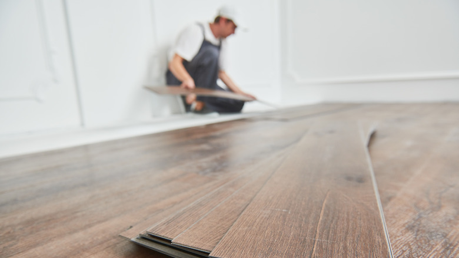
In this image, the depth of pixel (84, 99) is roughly 2.17 meters.
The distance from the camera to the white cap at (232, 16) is 2.53 meters.
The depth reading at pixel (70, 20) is 2.05 meters.
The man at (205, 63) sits 2.66 meters from the camera.
